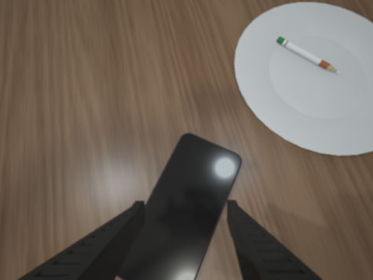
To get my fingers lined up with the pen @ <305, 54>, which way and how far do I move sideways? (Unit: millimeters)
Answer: right: 147 mm
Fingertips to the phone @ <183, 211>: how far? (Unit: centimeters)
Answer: 6.4 cm
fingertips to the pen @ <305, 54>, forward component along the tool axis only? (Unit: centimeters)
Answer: 12.5 cm
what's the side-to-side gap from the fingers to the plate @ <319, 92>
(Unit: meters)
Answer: right: 0.160 m
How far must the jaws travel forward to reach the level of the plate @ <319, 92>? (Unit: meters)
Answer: 0.114 m
